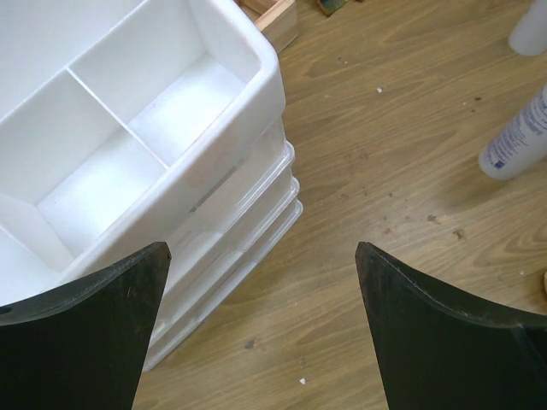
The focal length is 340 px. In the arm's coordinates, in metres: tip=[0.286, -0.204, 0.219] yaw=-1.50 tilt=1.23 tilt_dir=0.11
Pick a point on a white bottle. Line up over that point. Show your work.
White bottle: at (519, 145)
Going straight down, the gripper lands at: (288, 296)
Offset right in the image ~ 0.210 m
Offset up in the image ~ 0.120 m
Image right, in the arm's axes = (cos(yaw), sin(yaw)) = (cos(-1.50), sin(-1.50)) = (0.071, -0.997)
Image up, in the arm's axes = (-sin(yaw), cos(yaw)) = (0.997, 0.071)
Move = offset right * image right + offset up * image up = 0.210 * (0.071, -0.997) + 0.120 * (0.997, 0.071) = (0.135, -0.201) m
Goal = tip + move = (0.286, -0.204) + (0.135, -0.201) = (0.421, -0.405) m
Length of the move = sqrt(0.135**2 + (-0.201)**2) = 0.242 m
Lined up already (within 0.02 m)? 0.242 >= 0.02, so no
